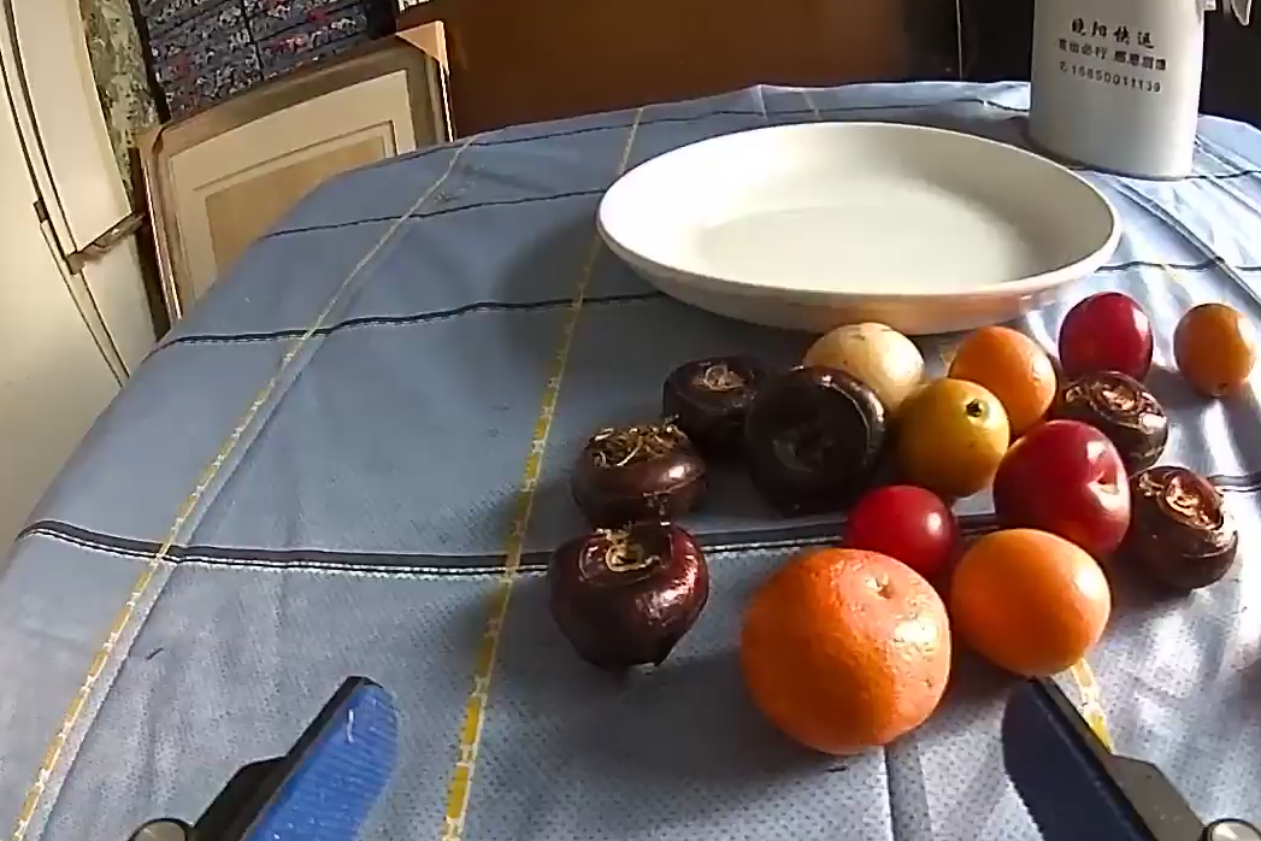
the dark chestnut at pixel (624, 590) grasp width (cm): 4.1
nearer to lens (the dark chestnut at pixel (624, 590) / the white plate): dark chestnut
width (the tangerine at pixel (844, 640)) (cm): 4.5
depth reading for the tangerine at pixel (844, 640) (cm): 14.5
